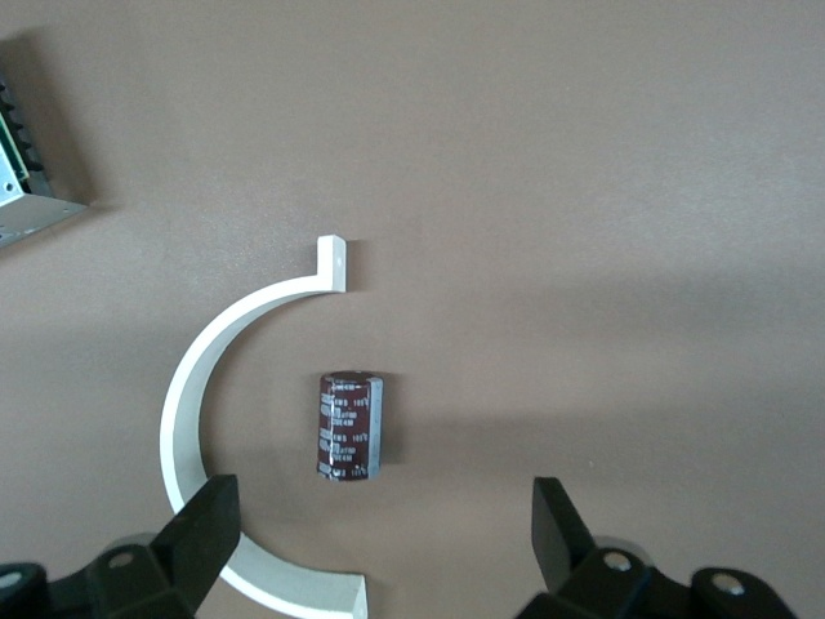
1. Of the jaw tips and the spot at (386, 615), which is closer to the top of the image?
the jaw tips
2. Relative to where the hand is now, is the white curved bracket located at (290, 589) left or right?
left
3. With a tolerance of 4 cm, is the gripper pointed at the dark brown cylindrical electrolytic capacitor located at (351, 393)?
yes
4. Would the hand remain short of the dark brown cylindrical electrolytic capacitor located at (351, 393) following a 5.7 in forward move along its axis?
no
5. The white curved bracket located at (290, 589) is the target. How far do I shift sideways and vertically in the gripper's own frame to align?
left by 2.1 in, down by 3.2 in
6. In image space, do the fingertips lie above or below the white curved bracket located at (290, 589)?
above
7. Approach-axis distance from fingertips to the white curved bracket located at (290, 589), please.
2.9 in
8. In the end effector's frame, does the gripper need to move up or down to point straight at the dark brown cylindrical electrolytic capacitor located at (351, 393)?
up
